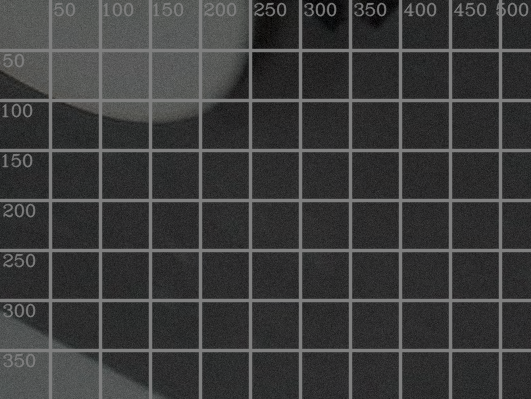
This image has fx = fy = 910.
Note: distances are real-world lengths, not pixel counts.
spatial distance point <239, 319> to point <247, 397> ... 11.7cm
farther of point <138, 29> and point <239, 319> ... point <239, 319>
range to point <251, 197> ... 42.7cm
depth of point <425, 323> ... 43.0cm
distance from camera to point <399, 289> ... 41.9cm
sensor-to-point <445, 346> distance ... 43.6cm
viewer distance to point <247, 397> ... 64.1cm
